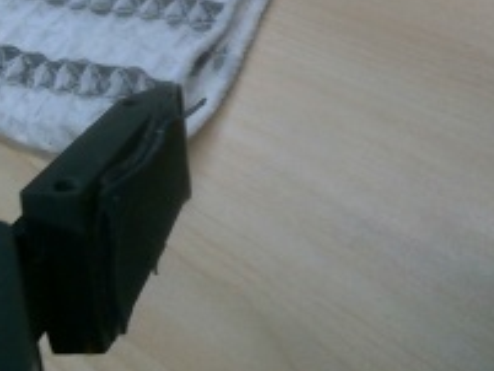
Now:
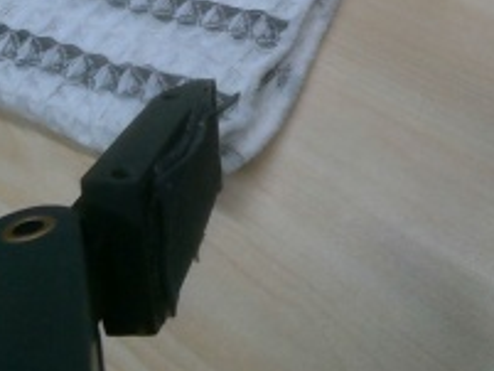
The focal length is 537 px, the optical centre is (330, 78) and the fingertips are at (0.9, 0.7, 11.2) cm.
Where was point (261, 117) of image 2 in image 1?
[196, 101]
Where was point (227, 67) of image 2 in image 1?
[160, 54]
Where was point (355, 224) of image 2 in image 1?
[315, 212]
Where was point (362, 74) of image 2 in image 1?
[301, 51]
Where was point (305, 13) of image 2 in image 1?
out of view
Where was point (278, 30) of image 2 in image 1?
[214, 13]
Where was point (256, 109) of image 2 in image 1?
[191, 93]
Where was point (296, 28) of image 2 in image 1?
[231, 9]
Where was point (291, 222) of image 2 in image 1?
[234, 205]
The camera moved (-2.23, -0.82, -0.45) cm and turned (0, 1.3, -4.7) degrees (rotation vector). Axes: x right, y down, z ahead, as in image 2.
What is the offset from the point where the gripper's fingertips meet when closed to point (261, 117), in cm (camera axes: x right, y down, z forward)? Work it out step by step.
Match in image 1: (196, 101)
Lens distortion: small
With the camera's turn undone = (196, 101) rotated by (0, -1.3, 4.7) degrees = (182, 90)
Disparity in x = 182 - 261 = -79 px
Pixels from centre = 182 - 330 = -148 px
Depth = (focal length · move right - pixels from centre · move ahead) / disparity = (537 · (-2.23) - (-148) · (-0.45)) / (-79) = (-1197.51 - 66.6) / (-79) = -1264.11 / (-79) = 16.0 cm
Right of the camera = (x - centre x) · depth / focal length = (261 - 330) · 16.0 / 537 = -2.1 cm
Down from the camera = (y - centre y) · depth / focal length = (117 - 78) · 16.0 / 537 = 1.2 cm
From the fingertips = (right, down, depth) - fingertips = (-2.1, 1.2, 16.0) - (0.9, 0.7, 11.2) = (-3.0, 0.5, 4.8) cm
Between the fingers? no
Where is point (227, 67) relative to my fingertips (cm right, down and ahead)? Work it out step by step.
Match in image 1: (160, 54)
Lens distortion: small
With the camera's turn undone = (160, 54) rotated by (0, -1.3, 4.7) degrees = (149, 39)
Disparity in x = 149 - 227 = -78 px
Pixels from centre = 149 - 330 = -181 px
Depth = (focal length · move right - pixels from centre · move ahead) / disparity = (537 · (-2.23) - (-181) · (-0.45)) / (-78) = (-1197.51 - 81.45) / (-78) = -1278.96 / (-78) = 16.4 cm
Right of the camera = (x - centre x) · depth / focal length = (227 - 330) · 16.4 / 537 = -3.1 cm
Down from the camera = (y - centre y) · depth / focal length = (67 - 78) · 16.4 / 537 = -0.3 cm
From the fingertips = (right, down, depth) - fingertips = (-3.1, -0.3, 16.4) - (0.9, 0.7, 11.2) = (-4.0, -1.0, 5.2) cm
Between the fingers? no
